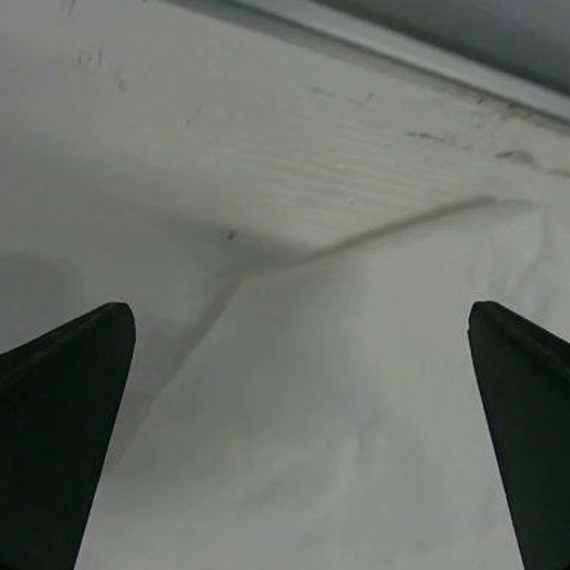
Input: How far should the end effector advance along its axis to be level with the grey rail seen at column 436, row 52 in cm? Round it. Leave out the unit.
Output: 14
Input: What's the fingertip-to-target distance if the target is the t-shirt seen at column 362, row 392 in cm? Round it. Leave out the unit.
Output: 7
Input: Which way is the grey rail seen at column 436, row 52 from the fingertips, left or right, and how far in cm? Round it. Leave out the unit. Count right as positive.
Output: +5
